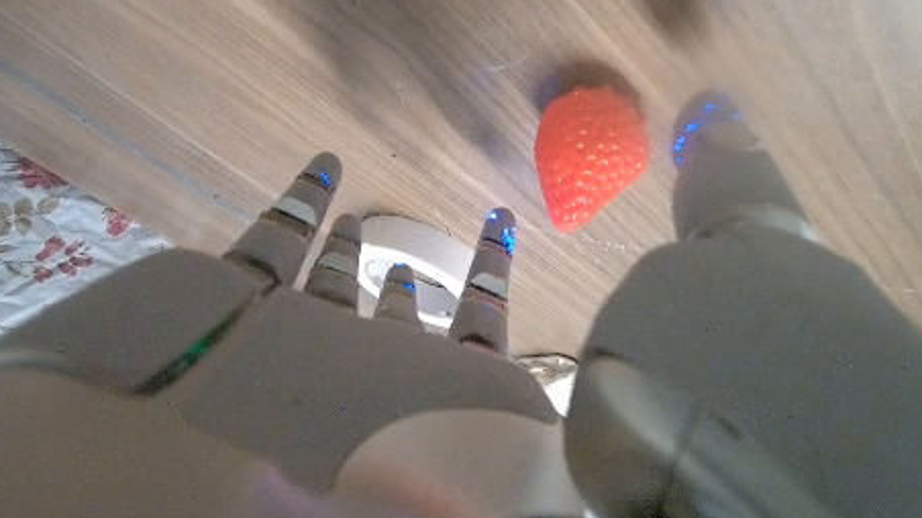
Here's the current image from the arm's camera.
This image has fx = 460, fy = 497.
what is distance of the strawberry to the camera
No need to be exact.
About 0.15 m
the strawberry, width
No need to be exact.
About 0.04 m
